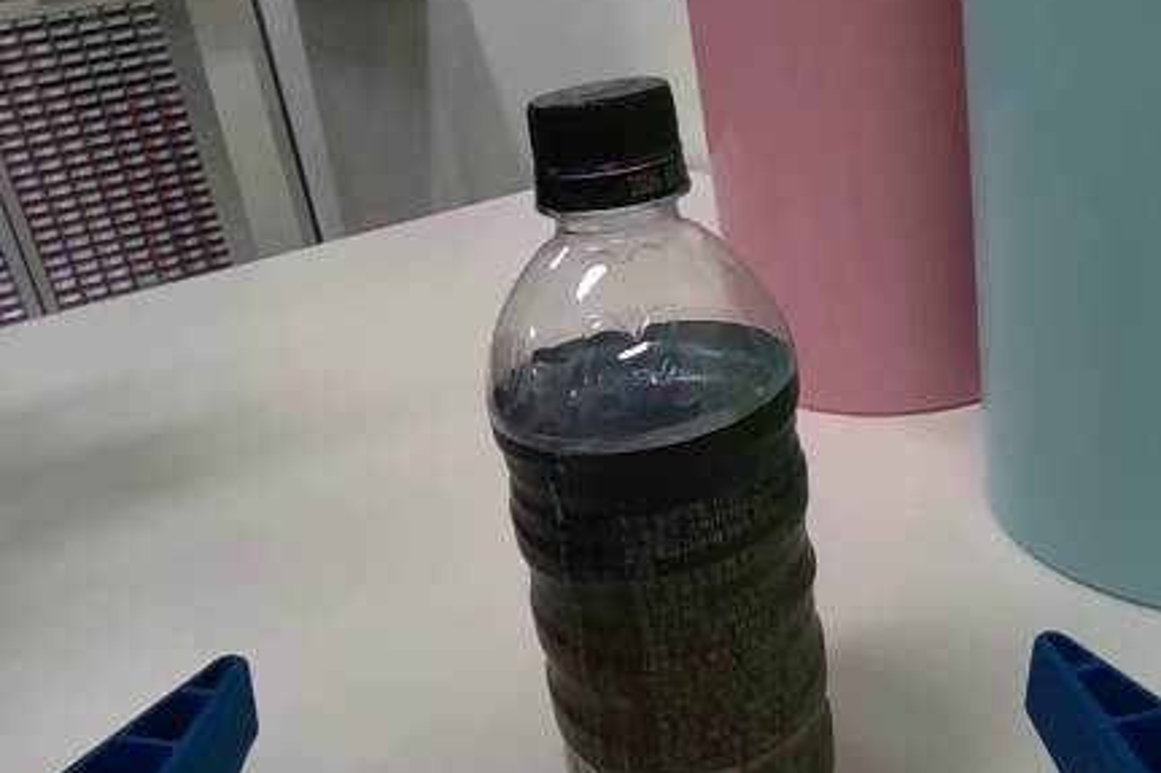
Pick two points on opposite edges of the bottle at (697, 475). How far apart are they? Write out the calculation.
True span ≈ 6.4 cm
Endpoints: (510, 499), (804, 462)
Span in the image = √((804 − 510)² + (499 − 462)²) = 296 px
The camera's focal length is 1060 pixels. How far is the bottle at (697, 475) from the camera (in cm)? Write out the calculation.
Distance from the camera = focal length × true span ÷ span in the image = 1060 × 6.4 ÷ 296 = 22.9 cm
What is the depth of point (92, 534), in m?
0.468
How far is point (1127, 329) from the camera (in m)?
0.289
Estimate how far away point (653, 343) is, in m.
0.211
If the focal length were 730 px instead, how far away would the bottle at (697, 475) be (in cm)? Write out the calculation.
Distance from the camera = focal length × true span ÷ span in the image = 730 × 6.4 ÷ 296 = 15.8 cm
